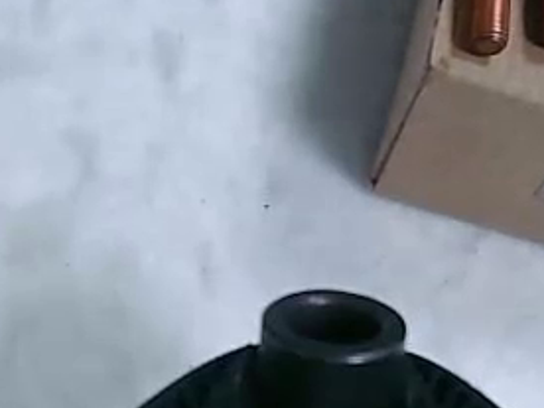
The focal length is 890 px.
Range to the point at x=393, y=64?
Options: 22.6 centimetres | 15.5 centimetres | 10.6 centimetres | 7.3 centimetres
22.6 centimetres
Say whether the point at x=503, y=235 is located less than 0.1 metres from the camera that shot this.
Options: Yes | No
No
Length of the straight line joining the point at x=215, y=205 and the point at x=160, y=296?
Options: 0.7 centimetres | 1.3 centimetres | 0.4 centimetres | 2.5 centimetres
2.5 centimetres
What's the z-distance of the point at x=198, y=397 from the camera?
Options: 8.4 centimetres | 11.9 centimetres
11.9 centimetres
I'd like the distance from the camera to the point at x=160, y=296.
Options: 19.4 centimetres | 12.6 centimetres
19.4 centimetres
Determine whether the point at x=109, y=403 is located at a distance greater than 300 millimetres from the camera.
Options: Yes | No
No
